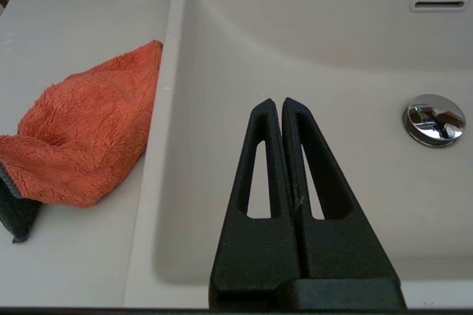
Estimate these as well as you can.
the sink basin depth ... 48.2 cm
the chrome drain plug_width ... 6.5 cm
